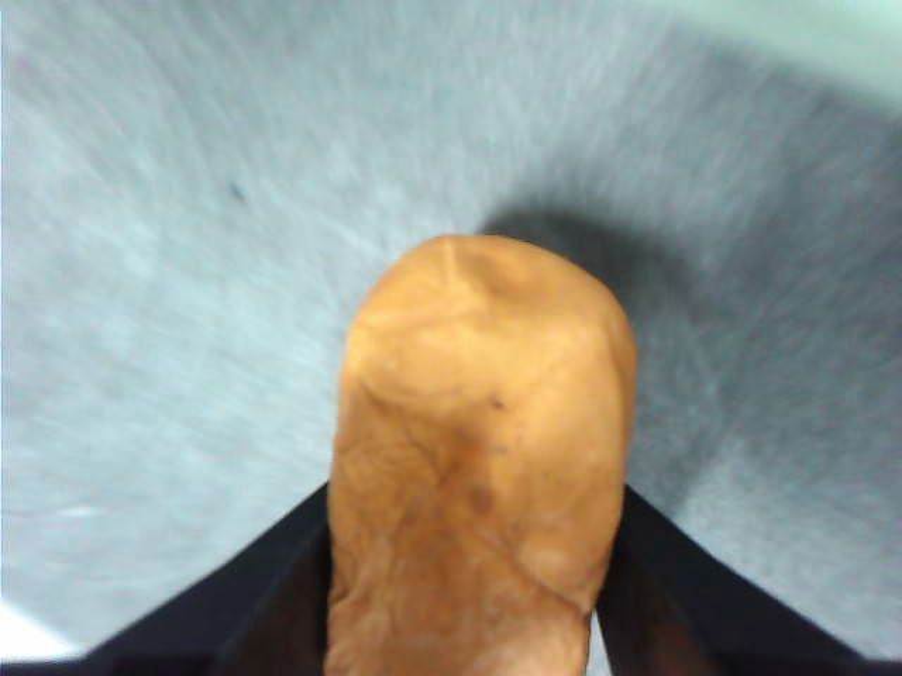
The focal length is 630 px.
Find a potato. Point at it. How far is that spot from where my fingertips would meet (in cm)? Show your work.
Where the fingertips would meet: pixel (467, 488), depth ≈ 12.3 cm
Potato: pixel (493, 359), depth ≈ 9.2 cm
Forward = object depth - fingertip depth = 9.2 - 12.3 = -3.1 cm
Right of the fingertips ≈ 0.4 cm
Down from the fingertips ≈ -2.6 cm
Total distance = √(forward² + right² + down²) = √((-3.1)² + 0.4² + (-2.6)²) = 4.1 cm
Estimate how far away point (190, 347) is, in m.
0.161
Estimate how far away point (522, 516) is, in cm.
8.9
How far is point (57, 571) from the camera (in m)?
0.179
